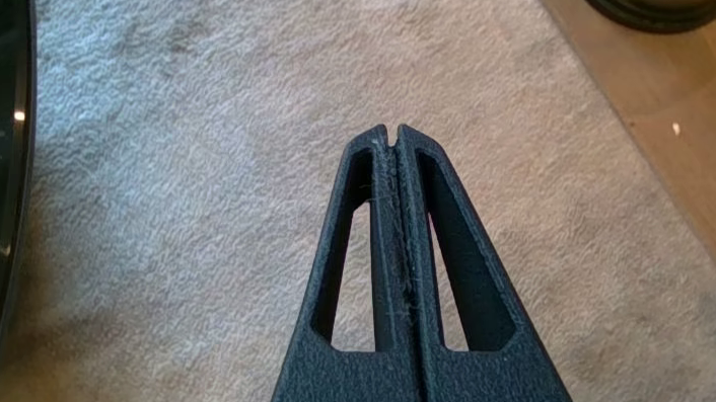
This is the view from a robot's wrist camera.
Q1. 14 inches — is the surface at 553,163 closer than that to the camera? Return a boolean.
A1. false

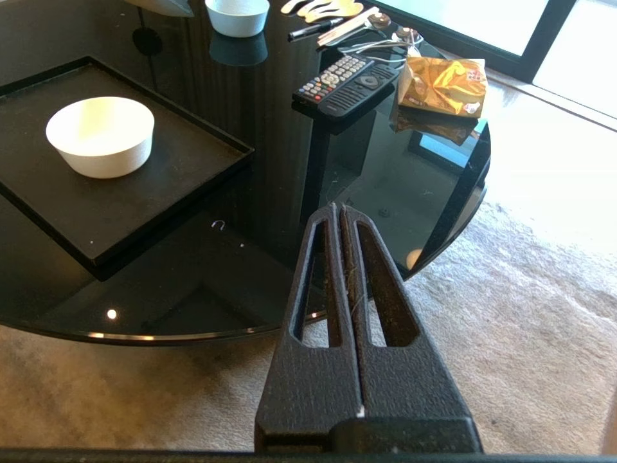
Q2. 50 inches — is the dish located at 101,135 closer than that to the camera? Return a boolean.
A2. true

